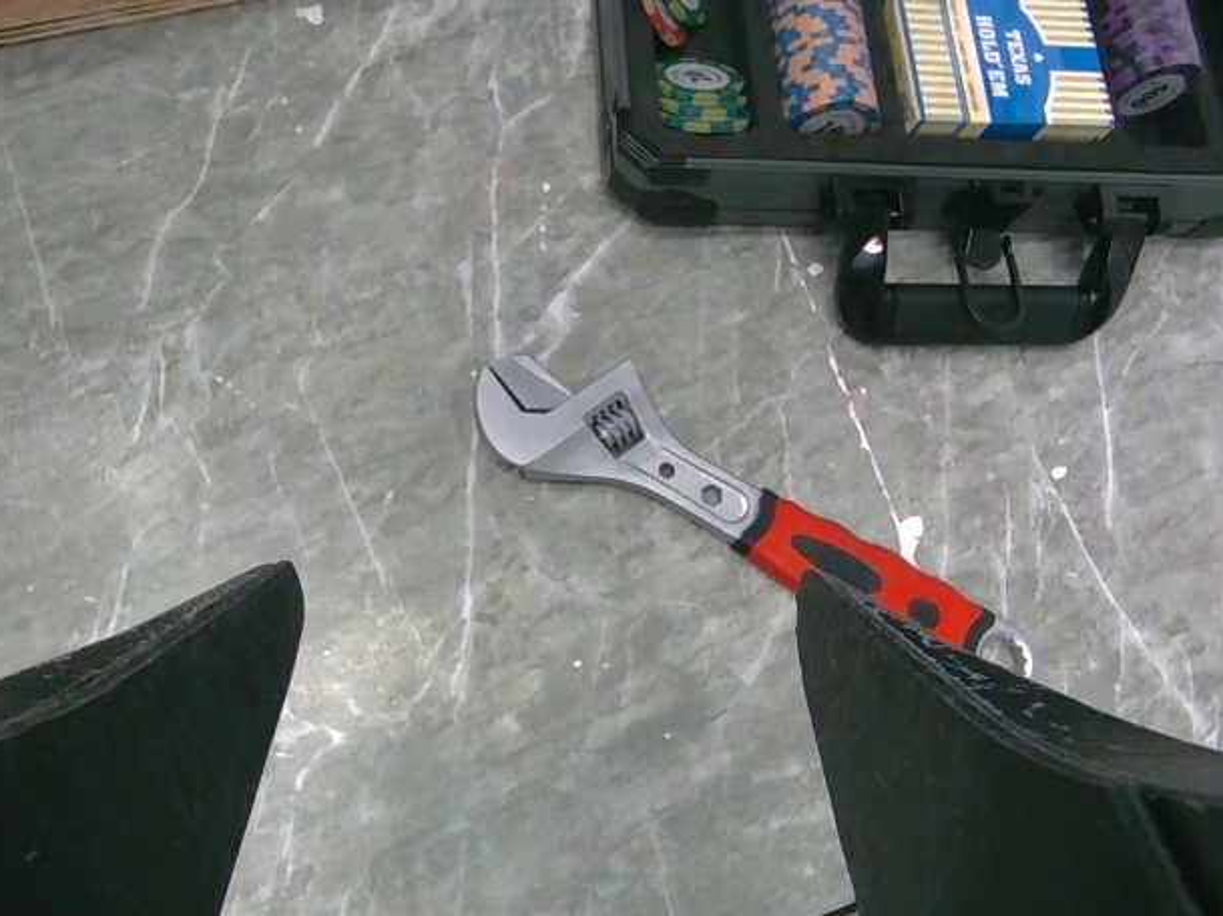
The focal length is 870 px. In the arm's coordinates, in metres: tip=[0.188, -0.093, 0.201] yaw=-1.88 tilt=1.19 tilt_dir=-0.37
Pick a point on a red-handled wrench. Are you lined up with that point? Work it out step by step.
Red-handled wrench: pixel (585, 436)
Going straight down, the gripper lands at: (486, 677)
Gap right in the picture ≈ 0.035 m
Gap up in the picture ≈ 0.094 m
Picture right, in the arm's axes = (cos(yaw), sin(yaw)) = (cos(-1.88), sin(-1.88)) = (-0.304, -0.953)
Picture up, in the arm's axes = (-sin(yaw), cos(yaw)) = (0.953, -0.304)
Move = gap right × picture right + gap up × picture up = 0.035 × (-0.304, -0.953) + 0.094 × (0.953, -0.304) = (0.079, -0.062) m
Target = tip + move = (0.188, -0.093) + (0.079, -0.062) = (0.267, -0.155) m
Length of the move = √(0.079² + (-0.062)²) = 0.100 m
Lined up (within 0.02 m)? 0.100 ≥ 0.02, so no
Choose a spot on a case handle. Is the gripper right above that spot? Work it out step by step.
Case handle: pixel (962, 312)
Going straight down, the gripper lands at: (486, 677)
Gap right in the picture ≈ 0.198 m
Gap up in the picture ≈ 0.158 m
Picture right, in the arm's axes = (cos(yaw), sin(yaw)) = (cos(-1.88), sin(-1.88)) = (-0.304, -0.953)
Picture up, in the arm's axes = (-sin(yaw), cos(yaw)) = (0.953, -0.304)
Move = gap right × picture right + gap up × picture up = 0.198 × (-0.304, -0.953) + 0.158 × (0.953, -0.304) = (0.090, -0.237) m
Target = tip + move = (0.188, -0.093) + (0.090, -0.237) = (0.278, -0.330) m
Length of the move = √(0.090² + (-0.237)²) = 0.254 m
Lined up (within 0.02 m)? 0.254 ≥ 0.02, so no
